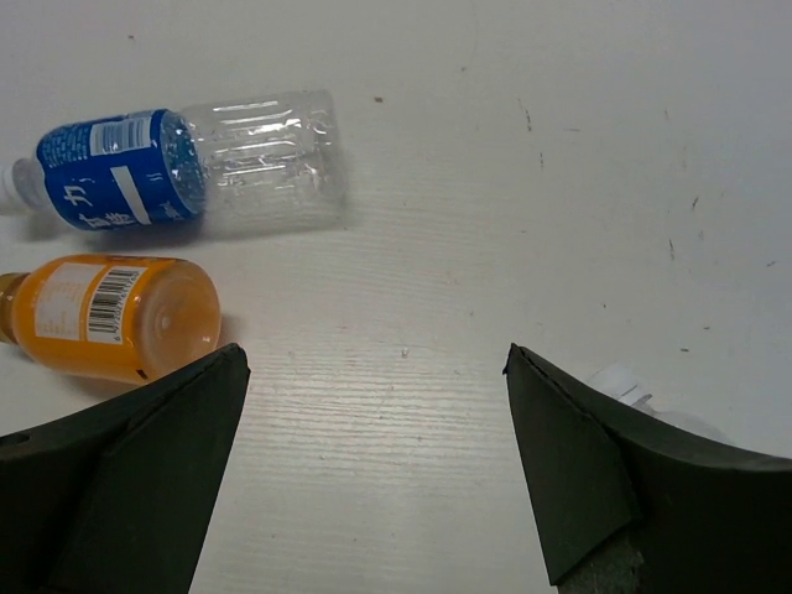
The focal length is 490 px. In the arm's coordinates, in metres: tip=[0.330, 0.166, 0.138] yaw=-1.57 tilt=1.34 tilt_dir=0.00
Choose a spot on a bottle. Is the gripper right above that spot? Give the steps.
Bottle: pixel (119, 318)
Going straight down, the gripper lands at: (385, 436)
Gap right in the picture ≈ -0.114 m
Gap up in the picture ≈ 0.034 m
Picture right, in the arm's axes = (cos(yaw), sin(yaw)) = (cos(-1.57), sin(-1.57)) = (0.001, -1.000)
Picture up, in the arm's axes = (-sin(yaw), cos(yaw)) = (1.000, 0.001)
Move = gap right × picture right + gap up × picture up = -0.114 × (0.001, -1.000) + 0.034 × (1.000, 0.001) = (0.034, 0.114) m
New position = tip + move = (0.330, 0.166) + (0.034, 0.114) = (0.364, 0.280) m
Length of the move = √(0.034² + 0.114²) = 0.119 m
Lined up (within 0.02 m)? 0.119 ≥ 0.02, so no
